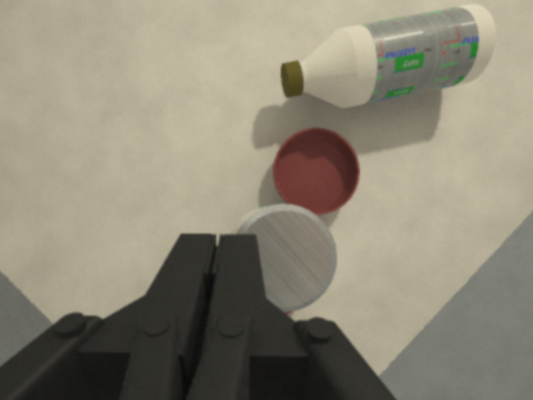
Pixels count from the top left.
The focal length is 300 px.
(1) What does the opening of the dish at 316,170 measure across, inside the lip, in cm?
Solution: 7.8
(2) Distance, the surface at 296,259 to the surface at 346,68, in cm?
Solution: 16.9
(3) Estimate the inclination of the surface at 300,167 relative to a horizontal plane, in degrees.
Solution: 0
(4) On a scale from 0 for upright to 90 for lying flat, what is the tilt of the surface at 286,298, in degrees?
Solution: 90
